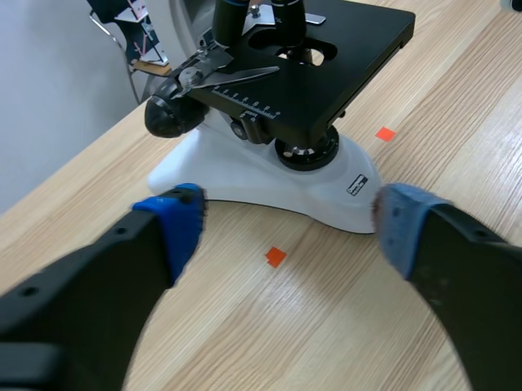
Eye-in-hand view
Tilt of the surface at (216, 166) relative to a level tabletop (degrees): 28°
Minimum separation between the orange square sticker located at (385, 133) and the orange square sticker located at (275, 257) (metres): 0.19 m
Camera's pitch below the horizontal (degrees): 54°
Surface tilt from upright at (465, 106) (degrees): 90°
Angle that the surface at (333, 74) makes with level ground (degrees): 2°
